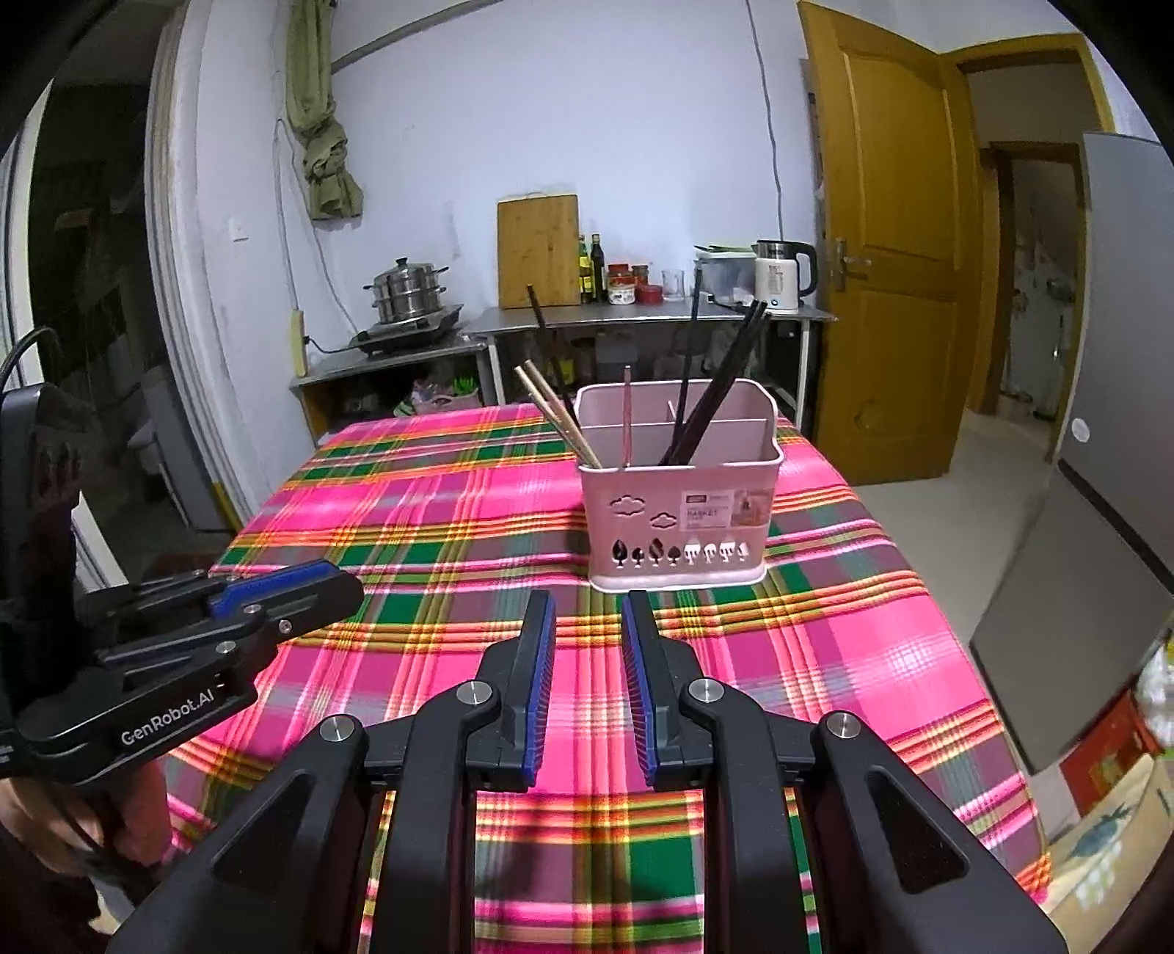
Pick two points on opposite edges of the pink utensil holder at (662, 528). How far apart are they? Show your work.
Physical size: about 13.9 cm
Edge pixels: (583, 490), (777, 479)
Size in pixels = sqrt((777 - 583)^2 + (490 - 479)^2) = 194 px
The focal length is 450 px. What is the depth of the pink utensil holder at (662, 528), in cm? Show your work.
Distance = focal length * physical size / size in pixels = 450 * 13.9 / 194 = 32.2 cm
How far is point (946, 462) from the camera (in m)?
1.629
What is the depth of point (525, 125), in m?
1.291
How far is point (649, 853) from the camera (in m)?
0.182
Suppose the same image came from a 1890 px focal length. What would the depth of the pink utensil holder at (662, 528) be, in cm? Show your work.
Distance = focal length * physical size / size in pixels = 1890 * 13.9 / 194 = 135.4 cm
